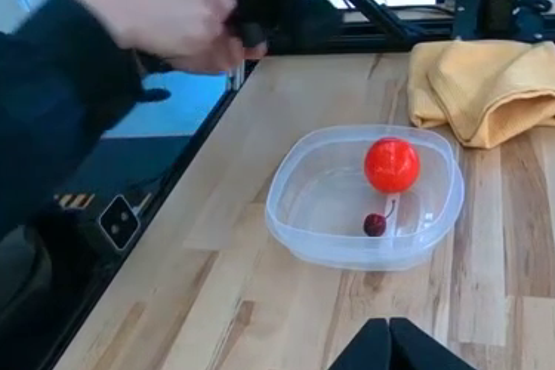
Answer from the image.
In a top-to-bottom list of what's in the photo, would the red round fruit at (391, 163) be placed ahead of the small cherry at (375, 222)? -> yes
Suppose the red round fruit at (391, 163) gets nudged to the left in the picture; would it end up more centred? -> yes
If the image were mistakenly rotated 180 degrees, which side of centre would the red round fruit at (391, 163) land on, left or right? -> left
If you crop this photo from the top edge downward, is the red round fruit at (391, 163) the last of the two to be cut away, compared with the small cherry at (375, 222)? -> no
